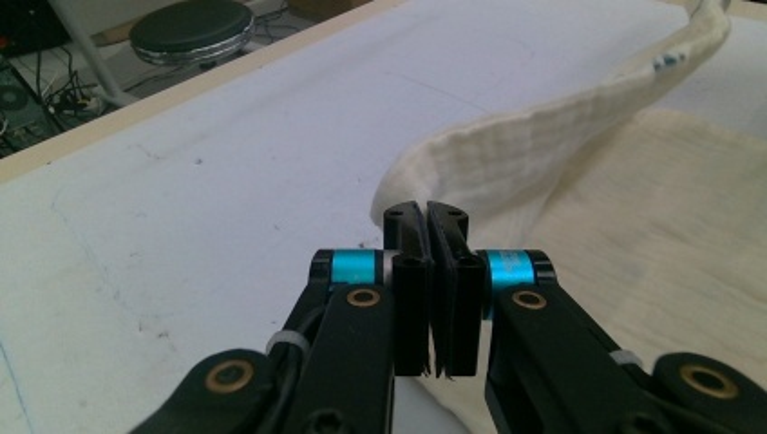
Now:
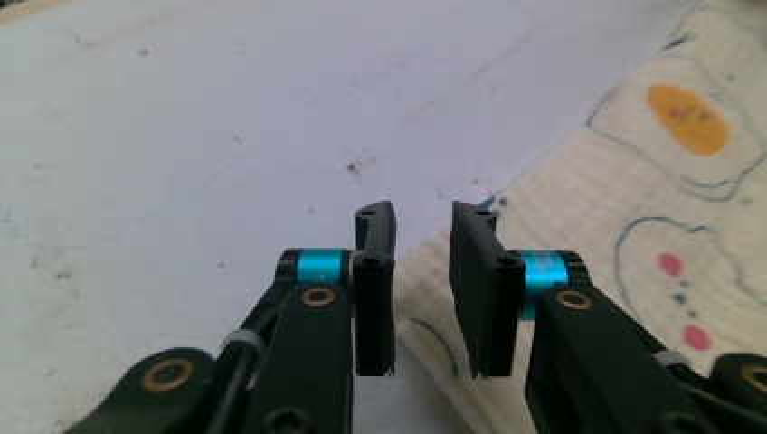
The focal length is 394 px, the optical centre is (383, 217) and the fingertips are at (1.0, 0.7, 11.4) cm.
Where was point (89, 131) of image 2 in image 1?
[166, 226]
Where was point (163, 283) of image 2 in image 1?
[235, 337]
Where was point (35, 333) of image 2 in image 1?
[149, 376]
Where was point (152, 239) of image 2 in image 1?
[223, 305]
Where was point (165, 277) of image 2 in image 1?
[236, 333]
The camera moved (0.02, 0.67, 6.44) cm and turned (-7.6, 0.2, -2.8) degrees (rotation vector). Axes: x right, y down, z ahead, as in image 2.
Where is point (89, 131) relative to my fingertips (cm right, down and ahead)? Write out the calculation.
Same point in image 1: (166, 226)
Lens distortion: small
Corrected for the turn = (166, 226) rotated by (7.6, -0.2, 2.8) degrees = (164, 163)
Disparity in x = 164 − 89 = 75 px
Pixels from centre = 164 − 383 = -219 px
Depth = (focal length × move right − pixels from centre × move ahead) / disparity = (394 × 0.02 − (-219) × 6.44) / 75 = (7.88 − (-1410.36)) / 75 = 1418.24 / 75 = 18.9 cm
Right of the camera ≈ -14.3 cm
Down from the camera ≈ -4.2 cm
Offset = (right, down, depth) − fingertips = (-14.3, -4.2, 18.9) − (1.0, 0.7, 11.4) = (-15.3, -4.9, 7.5) cm
Between the fingers? no
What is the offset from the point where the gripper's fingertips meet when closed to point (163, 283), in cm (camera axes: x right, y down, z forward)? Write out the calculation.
Same point in image 1: (235, 337)
Lens distortion: small
Corrected for the turn = (235, 337) rotated by (7.6, -0.2, 2.8) degrees = (234, 275)
Disparity in x = 234 − 163 = 71 px
Pixels from centre = 234 − 383 = -149 px
Depth = (focal length × move right − pixels from centre × move ahead) / disparity = (394 × 0.02 − (-149) × 6.44) / 71 = (7.88 − (-959.56)) / 71 = 967.44 / 71 = 13.6 cm
Right of the camera = (x − centre x) × depth / focal length = (163 − 383) × 13.6 / 394 = -7.6 cm
Down from the camera = (y − centre y) × depth / focal length = (283 − 217) × 13.6 / 394 = 2.3 cm
Offset = (right, down, depth) − fingertips = (-7.6, 2.3, 13.6) − (1.0, 0.7, 11.4) = (-8.6, 1.6, 2.2) cm
Between the fingers? no
